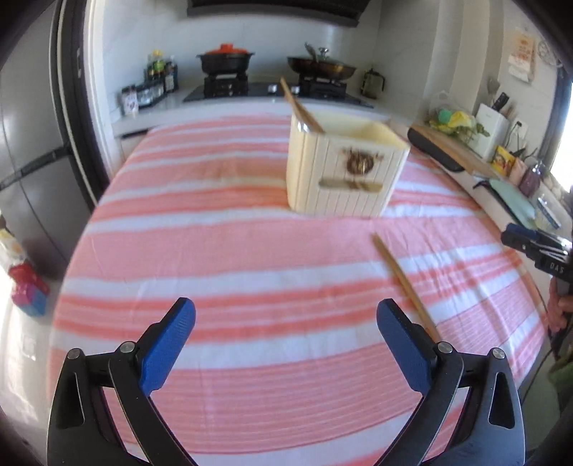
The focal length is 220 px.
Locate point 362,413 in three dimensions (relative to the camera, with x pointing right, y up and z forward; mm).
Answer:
(71, -160, 144)

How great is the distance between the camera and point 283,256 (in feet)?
0.872

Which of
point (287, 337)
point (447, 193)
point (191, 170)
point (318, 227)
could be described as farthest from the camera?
point (447, 193)

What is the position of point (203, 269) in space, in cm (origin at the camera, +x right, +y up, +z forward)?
(-9.3, -3.7, 24.1)

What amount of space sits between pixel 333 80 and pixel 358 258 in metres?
0.869

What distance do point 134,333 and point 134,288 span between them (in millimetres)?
57

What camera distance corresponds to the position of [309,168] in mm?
268

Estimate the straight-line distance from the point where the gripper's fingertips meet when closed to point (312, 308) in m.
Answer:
0.104

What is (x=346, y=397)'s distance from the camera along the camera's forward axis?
0.515 ft

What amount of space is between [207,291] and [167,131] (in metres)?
0.552

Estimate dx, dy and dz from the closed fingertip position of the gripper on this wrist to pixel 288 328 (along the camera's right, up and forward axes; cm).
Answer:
(0.4, -5.5, 7.3)

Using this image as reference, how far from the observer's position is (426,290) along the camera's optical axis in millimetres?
244

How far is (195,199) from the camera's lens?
1.059 ft

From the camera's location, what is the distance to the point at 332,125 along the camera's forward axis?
0.334 metres

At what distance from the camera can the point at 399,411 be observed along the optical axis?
5.54 inches

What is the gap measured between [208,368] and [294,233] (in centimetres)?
19.5

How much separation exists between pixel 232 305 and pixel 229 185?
0.697 ft

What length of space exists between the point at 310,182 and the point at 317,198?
28mm

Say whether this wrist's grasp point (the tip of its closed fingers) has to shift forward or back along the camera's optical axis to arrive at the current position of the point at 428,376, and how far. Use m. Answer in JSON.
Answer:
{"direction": "back", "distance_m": 0.077}

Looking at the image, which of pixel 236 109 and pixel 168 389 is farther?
pixel 236 109

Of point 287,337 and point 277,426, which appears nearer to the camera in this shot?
point 277,426

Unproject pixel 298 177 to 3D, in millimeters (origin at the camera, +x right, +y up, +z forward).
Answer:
(18, 79, 287)

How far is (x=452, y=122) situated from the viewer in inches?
25.23

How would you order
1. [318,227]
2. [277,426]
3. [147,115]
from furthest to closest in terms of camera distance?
[147,115], [318,227], [277,426]

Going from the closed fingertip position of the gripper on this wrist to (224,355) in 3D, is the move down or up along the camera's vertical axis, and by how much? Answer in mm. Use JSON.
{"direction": "down", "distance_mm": 74}

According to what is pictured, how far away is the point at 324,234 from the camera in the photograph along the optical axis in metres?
0.297
